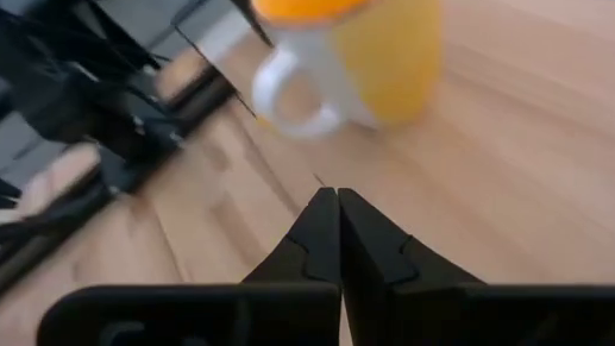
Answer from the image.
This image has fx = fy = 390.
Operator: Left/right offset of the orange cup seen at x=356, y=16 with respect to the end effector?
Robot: right 1.1 centimetres
